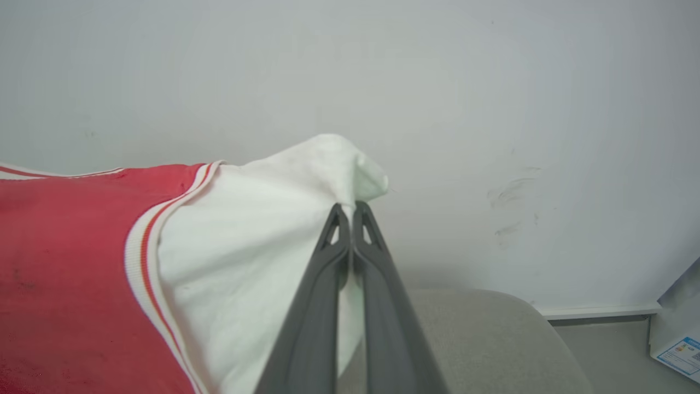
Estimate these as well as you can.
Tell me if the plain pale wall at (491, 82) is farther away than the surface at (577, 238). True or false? false
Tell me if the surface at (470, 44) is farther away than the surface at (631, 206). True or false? false
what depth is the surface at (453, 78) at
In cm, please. 39.4 cm
